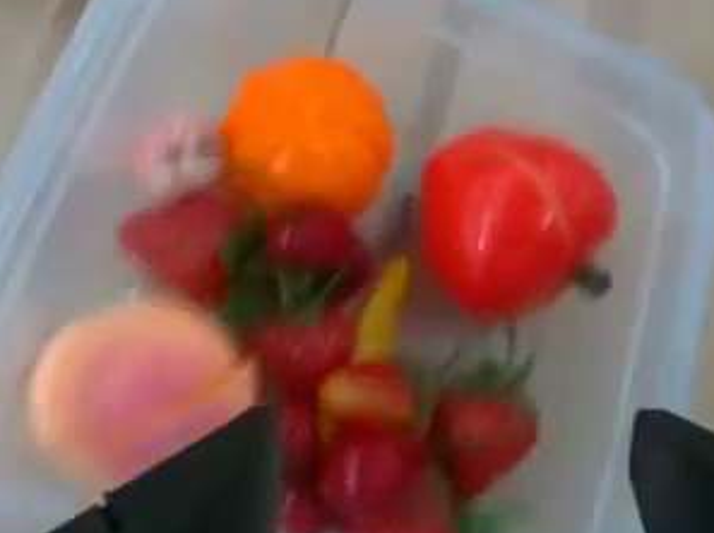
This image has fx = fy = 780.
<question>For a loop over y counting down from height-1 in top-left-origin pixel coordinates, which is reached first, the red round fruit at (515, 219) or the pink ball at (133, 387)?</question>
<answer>The pink ball.</answer>
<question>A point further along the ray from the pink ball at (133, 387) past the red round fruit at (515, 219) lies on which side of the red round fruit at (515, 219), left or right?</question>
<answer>Right.</answer>
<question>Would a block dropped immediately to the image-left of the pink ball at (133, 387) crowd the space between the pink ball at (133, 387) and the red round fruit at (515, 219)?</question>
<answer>No.</answer>
